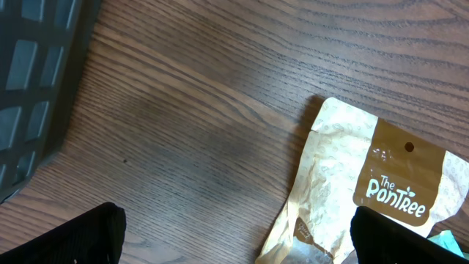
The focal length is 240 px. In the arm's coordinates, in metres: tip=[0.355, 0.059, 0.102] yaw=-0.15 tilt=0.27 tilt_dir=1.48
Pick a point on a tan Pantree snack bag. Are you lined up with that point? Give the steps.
Tan Pantree snack bag: pixel (370, 166)
Spot straight below the gripper: (236, 147)
Offset right in the picture ≈ 0.099 m
Offset up in the picture ≈ -0.003 m
Picture right, in the arm's axes = (cos(yaw), sin(yaw)) = (cos(-0.15), sin(-0.15)) = (0.989, -0.149)
Picture up, in the arm's axes = (-sin(yaw), cos(yaw)) = (0.149, 0.989)
Move = offset right × picture right + offset up × picture up = 0.099 × (0.989, -0.149) + (-0.003) × (0.149, 0.989) = (0.097, -0.018) m
New position = tip + move = (0.355, 0.059) + (0.097, -0.018) = (0.452, 0.041) m
Length of the move = √(0.097² + (-0.018)²) = 0.099 m
Lined up (within 0.02 m)? 0.099 ≥ 0.02, so no
